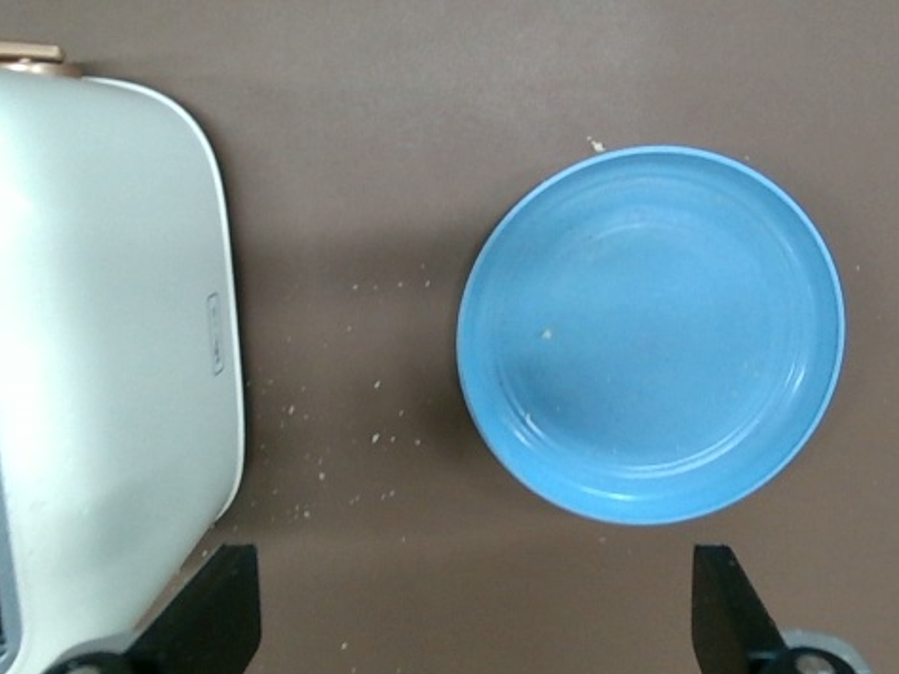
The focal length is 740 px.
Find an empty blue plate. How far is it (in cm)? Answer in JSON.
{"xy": [652, 331], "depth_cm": 39.2}
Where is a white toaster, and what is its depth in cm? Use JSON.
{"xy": [80, 367], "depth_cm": 22.9}
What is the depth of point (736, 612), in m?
0.120
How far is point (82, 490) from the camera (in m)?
0.233
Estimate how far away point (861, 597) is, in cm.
43.7
